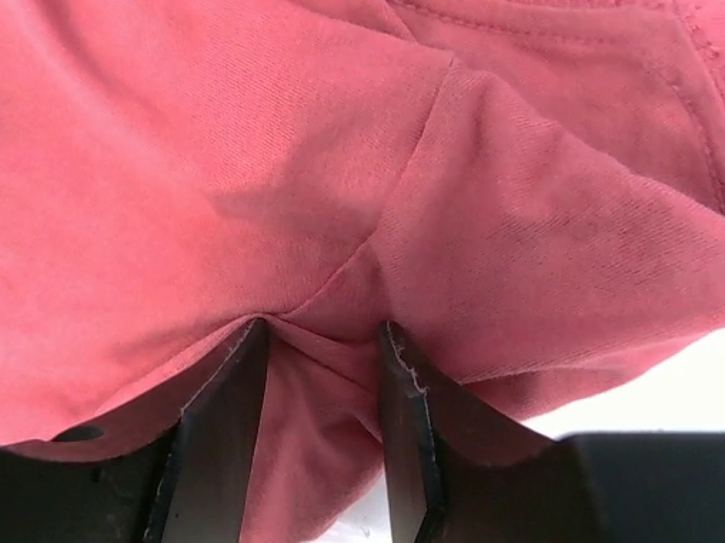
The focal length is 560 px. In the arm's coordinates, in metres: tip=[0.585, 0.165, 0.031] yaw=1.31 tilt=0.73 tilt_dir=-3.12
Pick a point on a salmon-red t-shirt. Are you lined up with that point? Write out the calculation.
Salmon-red t-shirt: pixel (244, 134)
Spot straight below the gripper: (320, 332)
Gap right in the image ≈ -0.017 m
Gap up in the image ≈ 0.050 m
Image right, in the arm's axes = (cos(yaw), sin(yaw)) = (cos(1.31), sin(1.31)) = (0.258, 0.966)
Image up, in the arm's axes = (-sin(yaw), cos(yaw)) = (-0.966, 0.258)
Move = gap right * image right + gap up * image up = -0.017 * (0.258, 0.966) + 0.050 * (-0.966, 0.258) = (-0.053, -0.004) m
Goal = tip + move = (0.585, 0.165) + (-0.053, -0.004) = (0.532, 0.161) m
Length of the move = sqrt((-0.053)^2 + (-0.004)^2) = 0.053 m
Lined up (within 0.02 m)? 0.053 >= 0.02, so no
